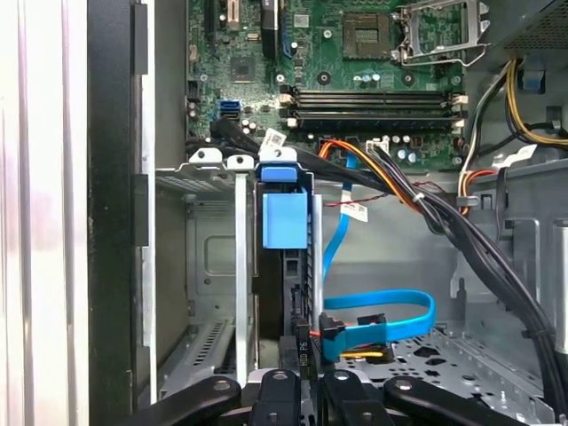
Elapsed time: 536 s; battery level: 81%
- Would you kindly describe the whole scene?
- The photo looks into an open computer case, with a circuit board at the top and bundles of cables running down the right side. Metal brackets and a perforated panel can be seen inside the case. Parts of a dark gripper reach in from the bottom edge.
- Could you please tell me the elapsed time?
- 536 s
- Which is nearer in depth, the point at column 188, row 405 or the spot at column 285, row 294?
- The point at column 188, row 405
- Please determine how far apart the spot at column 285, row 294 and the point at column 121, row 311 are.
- 2.9 inches
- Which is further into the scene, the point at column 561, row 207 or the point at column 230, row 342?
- The point at column 230, row 342
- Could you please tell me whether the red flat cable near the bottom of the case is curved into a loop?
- The flat cable curved into a loop there is actually blue, not red.
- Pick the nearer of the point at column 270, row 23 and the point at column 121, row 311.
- The point at column 121, row 311
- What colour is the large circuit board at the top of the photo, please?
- The circuit board is green.
